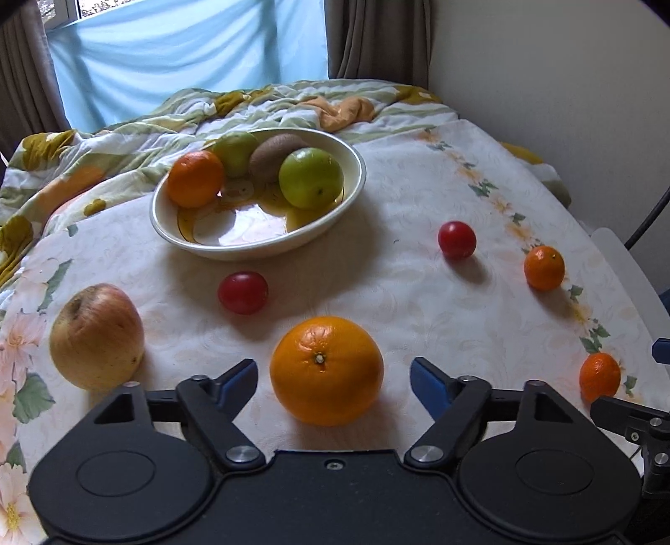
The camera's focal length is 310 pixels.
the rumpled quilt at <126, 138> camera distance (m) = 0.661
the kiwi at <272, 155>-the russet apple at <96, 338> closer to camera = russet apple
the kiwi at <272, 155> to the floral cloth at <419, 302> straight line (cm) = 17.8
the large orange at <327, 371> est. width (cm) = 5.3
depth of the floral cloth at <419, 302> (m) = 0.210
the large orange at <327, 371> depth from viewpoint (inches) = 5.2
